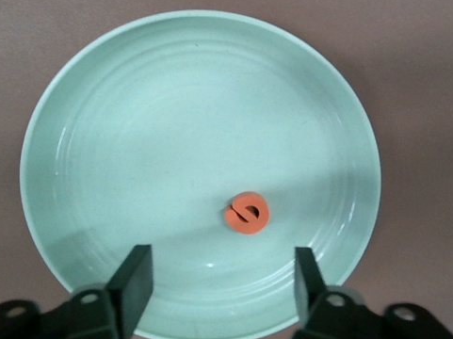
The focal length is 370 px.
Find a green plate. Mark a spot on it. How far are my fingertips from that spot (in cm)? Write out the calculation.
Where the fingertips would meet: pixel (225, 264), depth: about 16.4 cm
Green plate: pixel (181, 111), depth: about 21.2 cm
Ahead = object depth - fingertip depth = 21.2 - 16.4 = 4.8 cm
Right of the fingertips: about -2.9 cm
Down from the fingertips: about -7.1 cm
Total distance = sqrt(ahead^2 + right^2 + down^2) = sqrt(4.8^2 + (-2.9)^2 + (-7.1)^2) = 9.0 cm
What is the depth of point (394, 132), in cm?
22.3
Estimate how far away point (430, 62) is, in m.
0.214
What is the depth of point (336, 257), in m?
0.222
